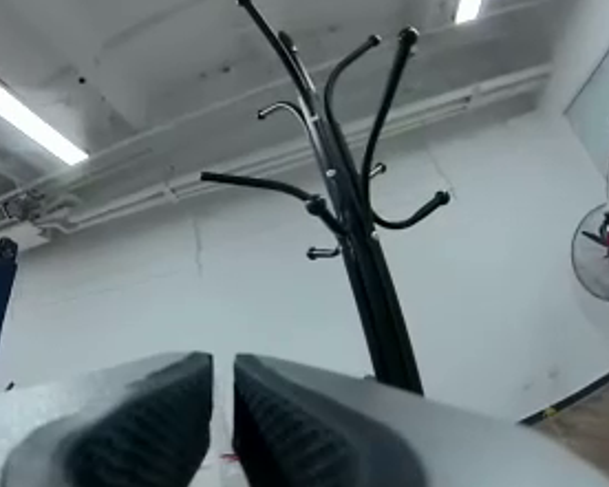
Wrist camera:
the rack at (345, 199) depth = 0.5 m.
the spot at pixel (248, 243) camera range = 3.2 m.
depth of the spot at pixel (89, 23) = 1.9 m.
